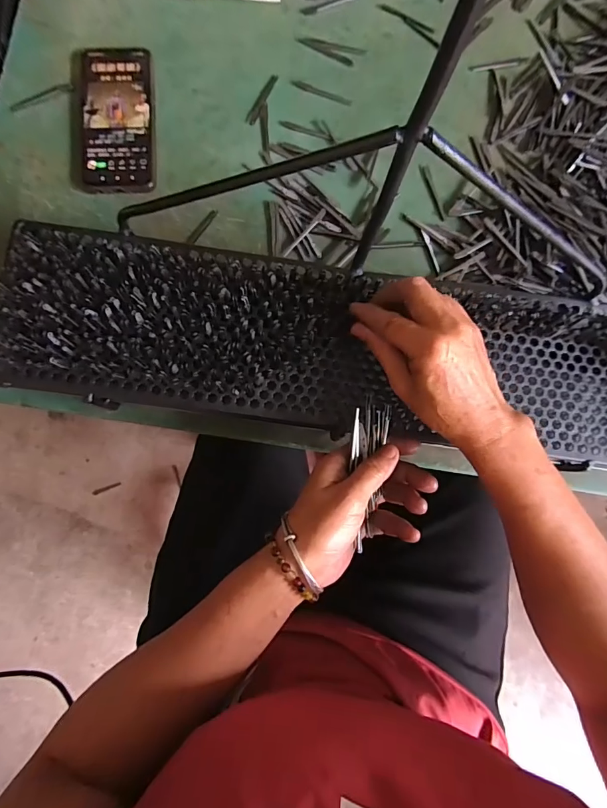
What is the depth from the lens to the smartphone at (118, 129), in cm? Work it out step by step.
Edges: (111, 48), (113, 192)
Physical size across the line of sight ≈ 15.1 cm
Apparent size = √((113 - 111)² + (192 - 48)²) = 144 px
Focal length ≈ 410 px
Distance from the camera = focal length · physical size / apparent size = 410 · 15.1 / 144 = 43.0 cm
